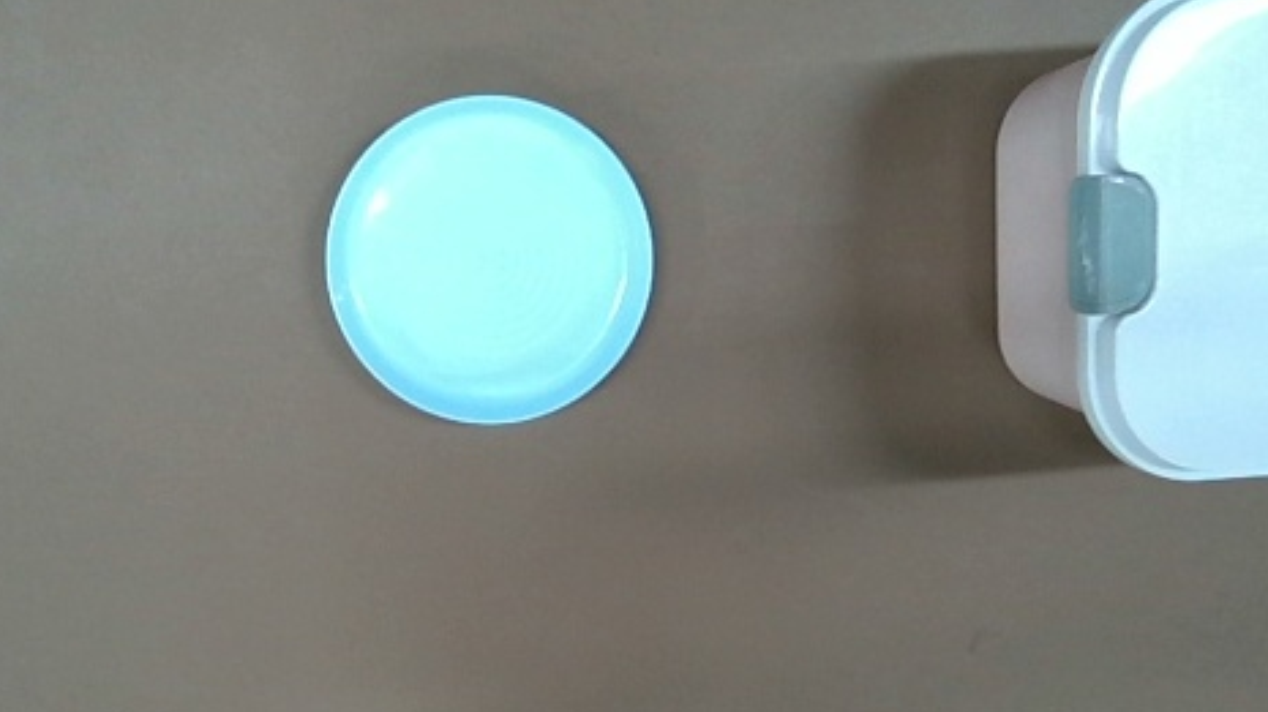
the blue plate @ column 489, row 230, width
(A) 40.1 cm
(B) 27.2 cm
(C) 12.6 cm
(D) 18.5 cm
D

Compute the depth of the blue plate @ column 489, row 230 in camera coordinates.
(A) 32.6 cm
(B) 17.4 cm
(C) 114.2 cm
(D) 61.0 cm
D

